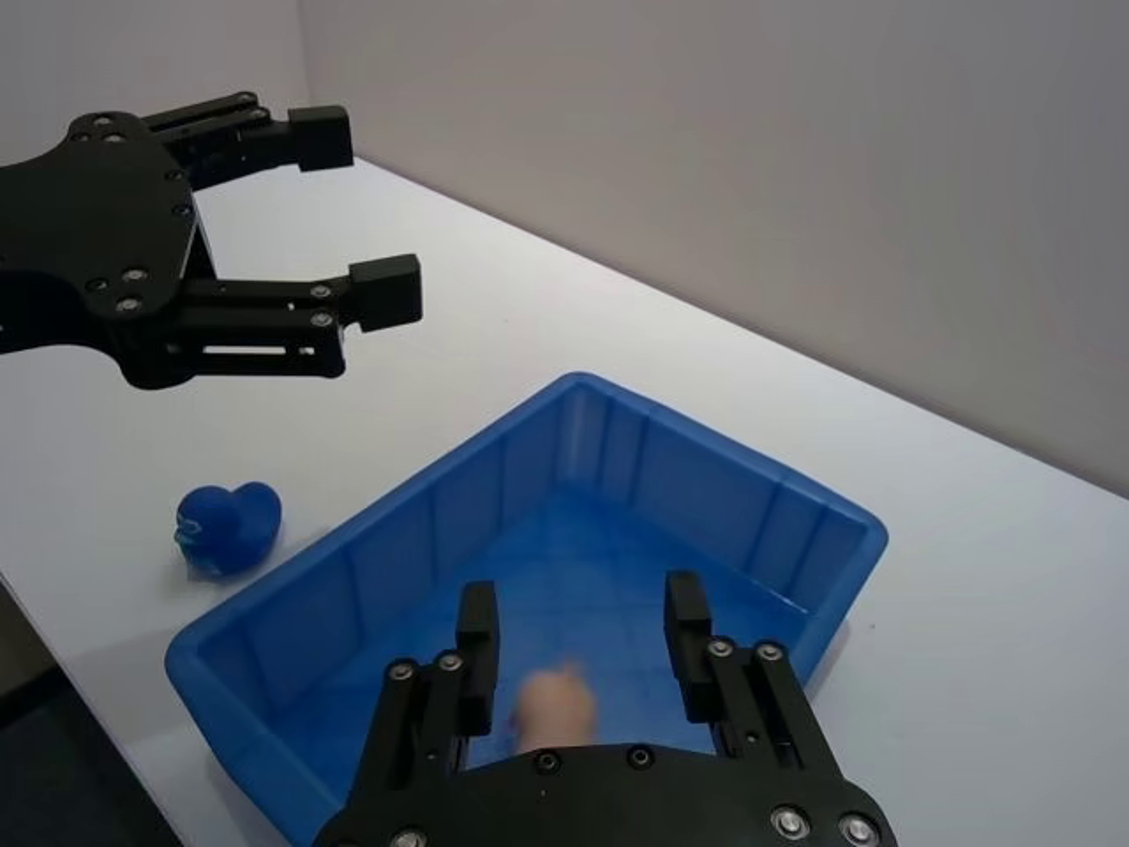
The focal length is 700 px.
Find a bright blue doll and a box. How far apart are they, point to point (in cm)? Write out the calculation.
Bright blue doll: at (230, 524), depth: about 33.4 cm
Box: at (722, 443), depth: about 34.7 cm
Offset across the image: about 24.3 cm
Depth offset = 34.7 - 33.4 = 1.3 cm
Distance = sqrt(offset across the image^2 + depth offset^2) = sqrt(24.3^2 + 1.3^2) = 24.3 cm
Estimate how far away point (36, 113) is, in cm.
64.5
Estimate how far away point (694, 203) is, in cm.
57.3
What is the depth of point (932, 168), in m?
0.451
